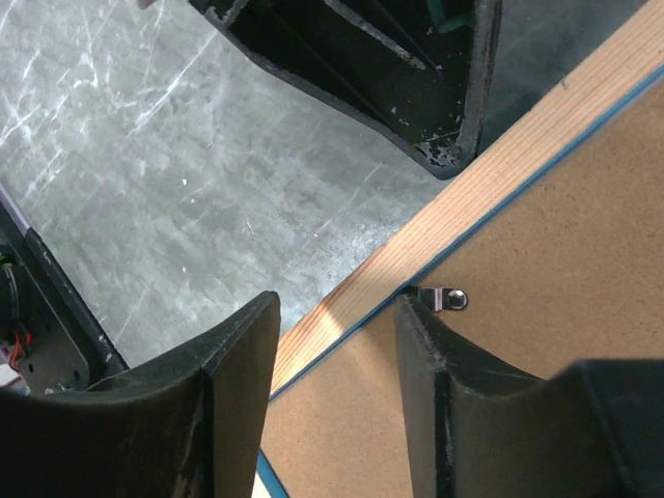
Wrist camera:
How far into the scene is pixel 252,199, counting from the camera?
20.6 centimeters.

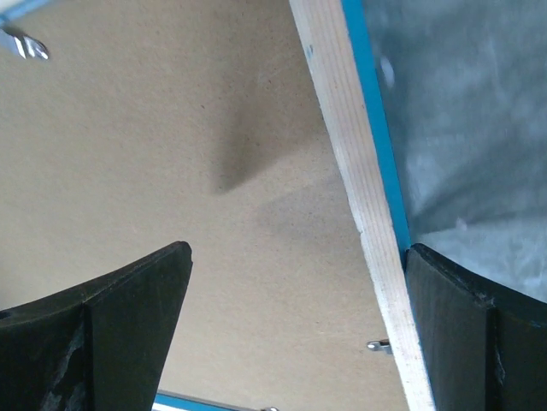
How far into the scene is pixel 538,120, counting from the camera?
10.9 centimeters.

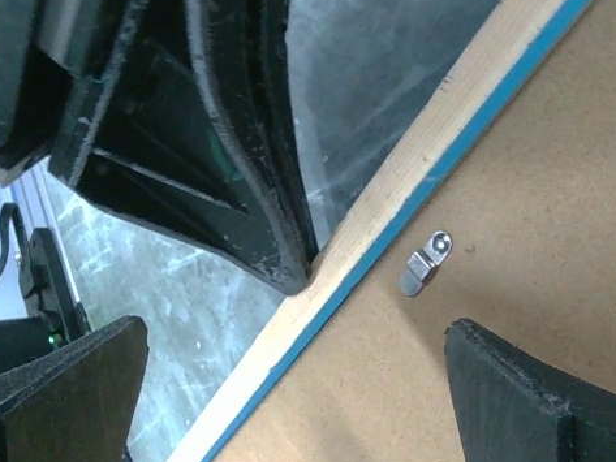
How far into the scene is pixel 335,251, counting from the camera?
18.3 centimeters.

